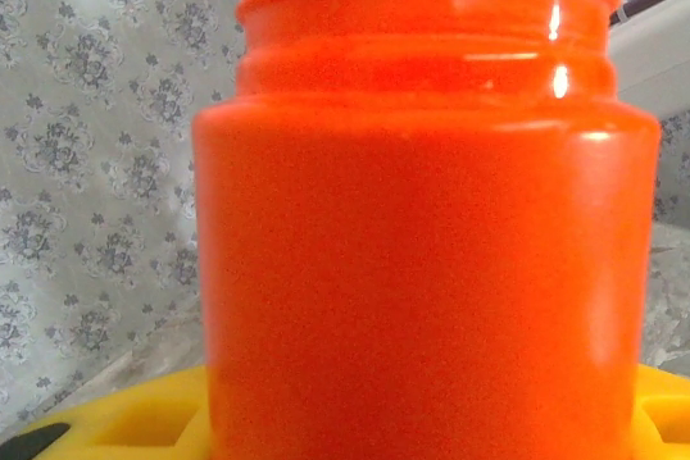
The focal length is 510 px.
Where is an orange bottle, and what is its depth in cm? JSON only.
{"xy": [425, 251], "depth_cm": 4.6}
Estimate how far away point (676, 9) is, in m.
0.233
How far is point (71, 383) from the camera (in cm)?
52.9
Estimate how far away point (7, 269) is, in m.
0.461
